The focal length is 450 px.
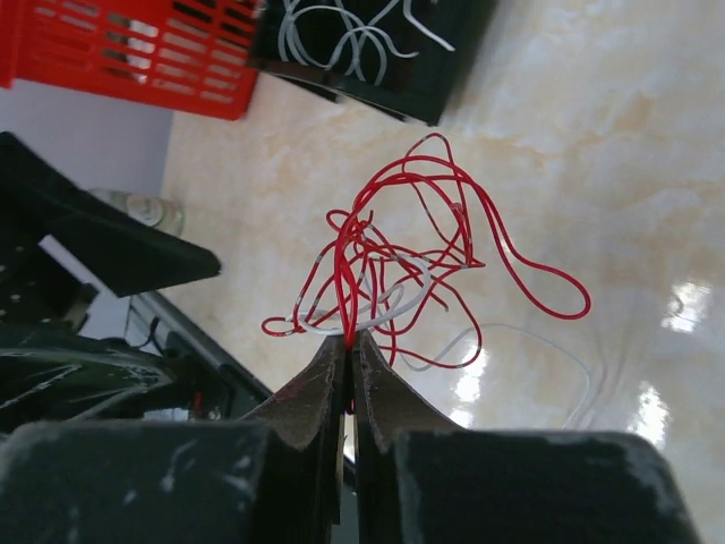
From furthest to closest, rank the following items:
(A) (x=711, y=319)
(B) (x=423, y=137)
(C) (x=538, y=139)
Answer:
(B) (x=423, y=137), (C) (x=538, y=139), (A) (x=711, y=319)

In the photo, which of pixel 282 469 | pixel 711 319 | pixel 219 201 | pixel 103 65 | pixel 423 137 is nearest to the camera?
pixel 282 469

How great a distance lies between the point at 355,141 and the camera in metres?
0.381

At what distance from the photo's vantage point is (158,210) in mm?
615

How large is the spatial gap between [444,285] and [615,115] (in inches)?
5.48

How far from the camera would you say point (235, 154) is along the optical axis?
541 millimetres

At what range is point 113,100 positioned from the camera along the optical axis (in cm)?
68.0

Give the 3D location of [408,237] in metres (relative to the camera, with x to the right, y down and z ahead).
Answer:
(0.034, -0.028, 0.330)

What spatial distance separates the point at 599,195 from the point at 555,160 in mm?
34

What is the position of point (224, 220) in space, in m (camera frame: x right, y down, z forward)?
(-0.170, -0.068, 0.550)

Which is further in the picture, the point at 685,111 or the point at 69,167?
the point at 69,167

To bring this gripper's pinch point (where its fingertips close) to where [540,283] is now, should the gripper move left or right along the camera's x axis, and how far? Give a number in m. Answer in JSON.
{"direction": "right", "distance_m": 0.106}

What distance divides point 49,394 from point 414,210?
24.3 centimetres

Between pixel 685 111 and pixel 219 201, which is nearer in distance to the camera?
pixel 685 111

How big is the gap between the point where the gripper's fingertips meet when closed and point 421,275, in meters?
0.173

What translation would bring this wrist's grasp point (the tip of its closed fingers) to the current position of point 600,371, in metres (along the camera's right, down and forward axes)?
(0.127, 0.029, 0.079)

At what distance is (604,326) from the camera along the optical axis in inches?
8.99

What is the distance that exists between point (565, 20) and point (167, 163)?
63.3 cm

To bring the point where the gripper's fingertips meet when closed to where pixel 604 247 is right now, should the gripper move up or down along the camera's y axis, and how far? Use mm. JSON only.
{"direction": "up", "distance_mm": 35}

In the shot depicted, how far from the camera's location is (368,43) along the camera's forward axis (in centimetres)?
37.2

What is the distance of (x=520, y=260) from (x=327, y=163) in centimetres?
21.2

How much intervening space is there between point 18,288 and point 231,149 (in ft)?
1.219

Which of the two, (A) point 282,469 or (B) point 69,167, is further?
(B) point 69,167

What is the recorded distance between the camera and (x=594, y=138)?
9.38 inches

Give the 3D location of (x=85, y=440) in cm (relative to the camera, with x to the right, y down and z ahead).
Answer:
(-2.1, 1.2, 3.3)

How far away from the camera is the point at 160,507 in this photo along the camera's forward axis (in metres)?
0.030

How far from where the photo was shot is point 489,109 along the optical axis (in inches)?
11.29
